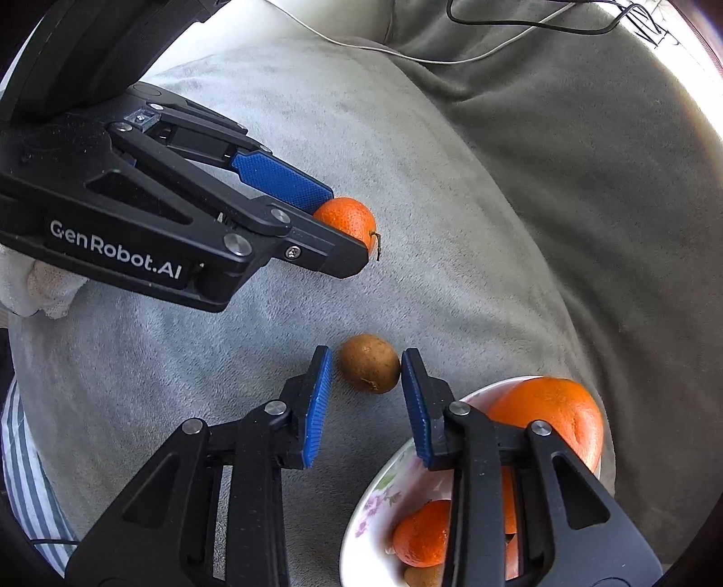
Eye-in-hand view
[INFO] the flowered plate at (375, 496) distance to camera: 9.0 cm.
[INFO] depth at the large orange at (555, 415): 7.6 cm.
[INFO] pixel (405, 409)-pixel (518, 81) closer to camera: Pixel (405, 409).
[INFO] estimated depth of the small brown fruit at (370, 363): 11.7 cm.
